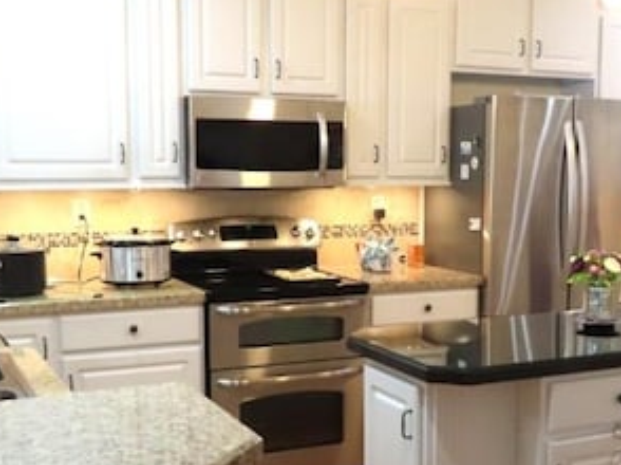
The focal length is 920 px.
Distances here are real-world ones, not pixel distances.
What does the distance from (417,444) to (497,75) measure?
2771 mm

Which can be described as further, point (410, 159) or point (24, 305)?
point (410, 159)

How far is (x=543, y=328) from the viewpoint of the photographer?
9.43 feet

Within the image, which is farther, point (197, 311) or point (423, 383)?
point (197, 311)

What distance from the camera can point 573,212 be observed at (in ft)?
14.6

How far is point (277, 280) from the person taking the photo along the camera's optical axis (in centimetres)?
422

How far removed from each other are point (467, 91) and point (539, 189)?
79cm

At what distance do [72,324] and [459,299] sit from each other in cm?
179

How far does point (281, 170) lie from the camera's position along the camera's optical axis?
4282 mm

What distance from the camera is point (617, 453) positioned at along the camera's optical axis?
258 cm

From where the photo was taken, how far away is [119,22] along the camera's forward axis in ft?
13.2

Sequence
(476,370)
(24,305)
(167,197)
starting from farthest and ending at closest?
1. (167,197)
2. (24,305)
3. (476,370)

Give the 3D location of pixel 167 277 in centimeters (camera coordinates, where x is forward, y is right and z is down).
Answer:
(409, -62, 20)

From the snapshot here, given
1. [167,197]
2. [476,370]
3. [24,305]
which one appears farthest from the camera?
[167,197]

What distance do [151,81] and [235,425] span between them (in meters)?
3.10

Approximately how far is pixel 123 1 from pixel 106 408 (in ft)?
10.0

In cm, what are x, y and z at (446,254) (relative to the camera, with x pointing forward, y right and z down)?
(469, 70, 11)

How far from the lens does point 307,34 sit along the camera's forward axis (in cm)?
431

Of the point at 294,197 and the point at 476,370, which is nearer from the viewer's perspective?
the point at 476,370

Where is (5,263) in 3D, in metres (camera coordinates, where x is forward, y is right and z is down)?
(3.69, -1.19, 0.12)

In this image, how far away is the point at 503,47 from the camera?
4.71m

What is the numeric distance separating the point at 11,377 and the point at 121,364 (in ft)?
4.41
